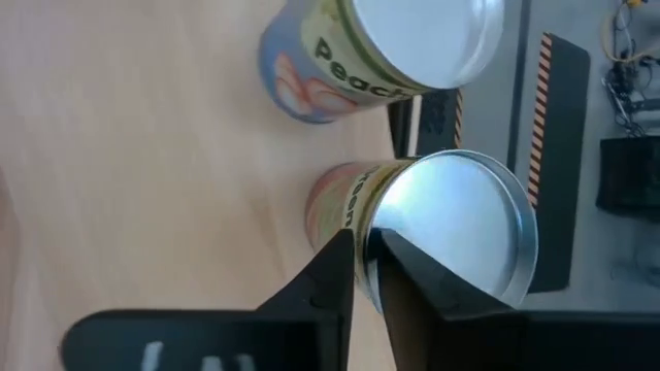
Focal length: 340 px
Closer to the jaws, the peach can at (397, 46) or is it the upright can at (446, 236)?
the upright can

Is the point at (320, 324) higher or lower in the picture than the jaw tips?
lower

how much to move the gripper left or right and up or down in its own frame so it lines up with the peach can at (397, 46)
right: 0.8 cm, up: 6.0 cm

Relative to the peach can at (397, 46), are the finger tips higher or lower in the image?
lower

